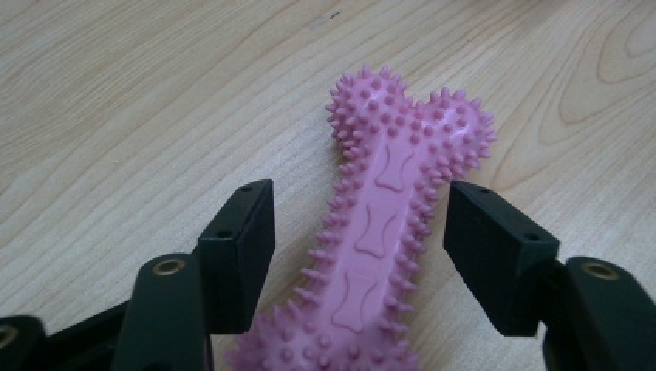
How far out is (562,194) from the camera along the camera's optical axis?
0.130 metres

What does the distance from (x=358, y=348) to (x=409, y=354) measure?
0.015m

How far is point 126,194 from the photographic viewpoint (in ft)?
0.432

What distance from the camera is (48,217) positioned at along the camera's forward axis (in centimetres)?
12.8

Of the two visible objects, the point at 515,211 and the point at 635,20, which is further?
the point at 635,20

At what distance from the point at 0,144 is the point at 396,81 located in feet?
0.532

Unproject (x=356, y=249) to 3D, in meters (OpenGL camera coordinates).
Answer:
(0.008, -0.018, -0.095)

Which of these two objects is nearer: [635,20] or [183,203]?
[183,203]

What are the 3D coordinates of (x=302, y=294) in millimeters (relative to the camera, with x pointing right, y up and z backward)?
(-6, -26, -80)

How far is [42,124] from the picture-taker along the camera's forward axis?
0.142m

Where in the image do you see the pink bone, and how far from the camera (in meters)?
(387, 224), 0.098 meters

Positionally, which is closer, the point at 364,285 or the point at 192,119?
the point at 364,285

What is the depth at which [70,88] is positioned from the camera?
148 mm

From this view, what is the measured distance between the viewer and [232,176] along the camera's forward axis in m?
0.134

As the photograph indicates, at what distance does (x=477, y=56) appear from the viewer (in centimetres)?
15.3

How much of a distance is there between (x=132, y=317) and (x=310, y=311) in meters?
0.045

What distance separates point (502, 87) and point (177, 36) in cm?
15.1

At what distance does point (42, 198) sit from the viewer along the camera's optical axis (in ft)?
0.430
